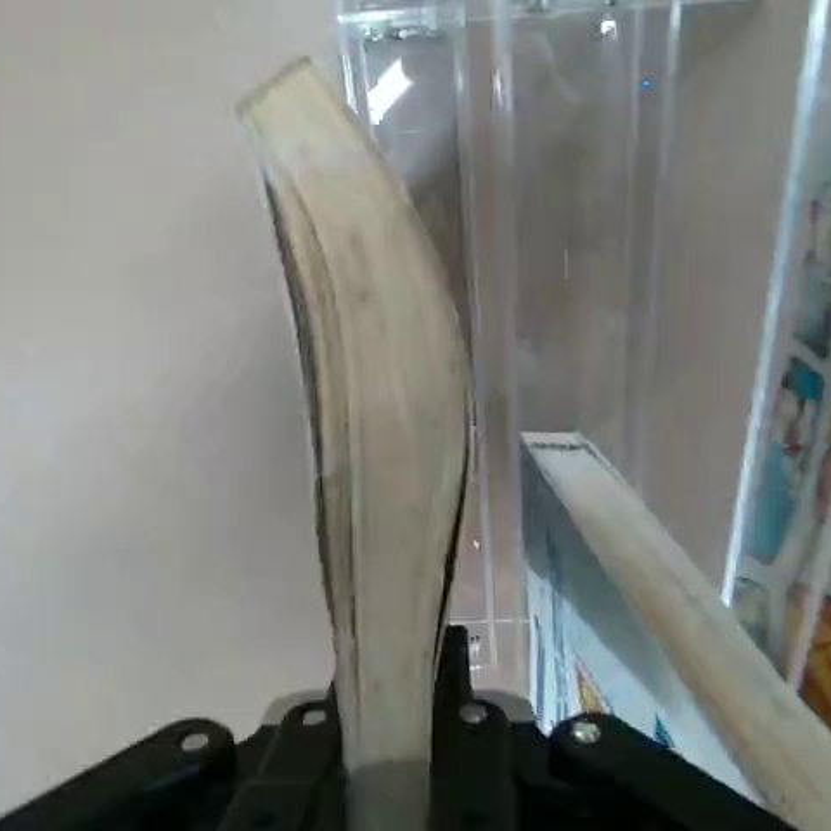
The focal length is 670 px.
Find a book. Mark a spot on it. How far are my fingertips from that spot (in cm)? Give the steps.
Where the fingertips would meet: at (414, 653), depth ≈ 15.6 cm
Book: at (376, 328), depth ≈ 11.9 cm
Ahead = object depth - fingertip depth = 11.9 - 15.6 = -3.7 cm
Right of the fingertips ≈ -0.5 cm
Down from the fingertips ≈ -7.1 cm
Total distance = √(ahead² + right² + down²) = √((-3.7)² + (-0.5)² + (-7.1)²) = 8.0 cm
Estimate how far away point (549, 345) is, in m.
0.311
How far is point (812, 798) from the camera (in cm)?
11.4
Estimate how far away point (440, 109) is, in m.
0.267
